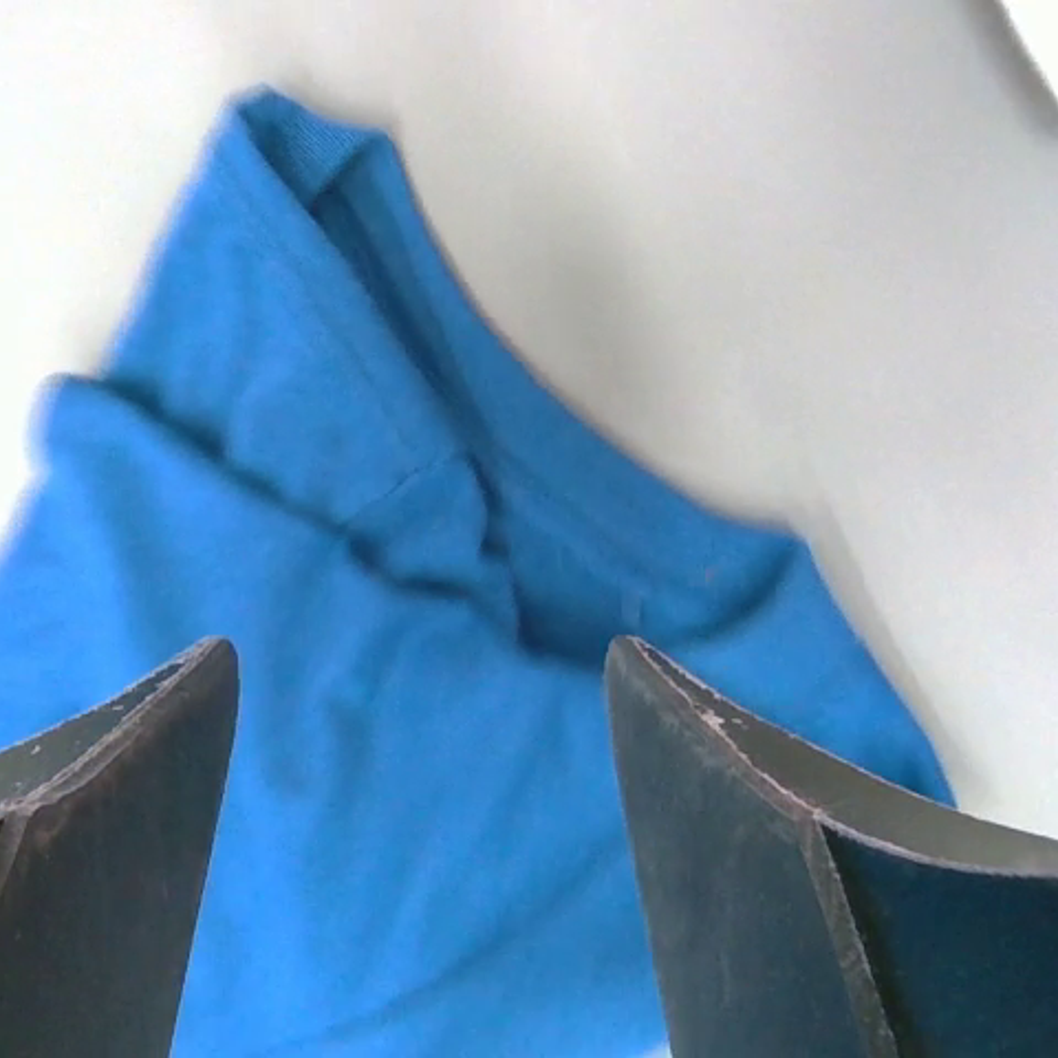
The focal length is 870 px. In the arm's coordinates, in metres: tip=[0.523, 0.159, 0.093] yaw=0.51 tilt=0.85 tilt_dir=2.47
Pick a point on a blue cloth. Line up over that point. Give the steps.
Blue cloth: at (311, 468)
Spot straight below the gripper: (531, 594)
Gap right in the image ≈ -0.054 m
Gap up in the image ≈ 0.030 m
Image right, in the arm's axes = (cos(yaw), sin(yaw)) = (cos(0.51), sin(0.51)) = (0.873, 0.488)
Image up, in the arm's axes = (-sin(yaw), cos(yaw)) = (-0.488, 0.873)
Move = gap right × image right + gap up × image up = -0.054 × (0.873, 0.488) + 0.030 × (-0.488, 0.873) = (-0.062, 0.000) m
New position = tip + move = (0.523, 0.159) + (-0.062, 0.000) = (0.461, 0.159) m
Distance to move = √((-0.062)² + 0.000²) = 0.062 m
Lined up already (within 0.02 m)? 0.062 ≥ 0.02, so no
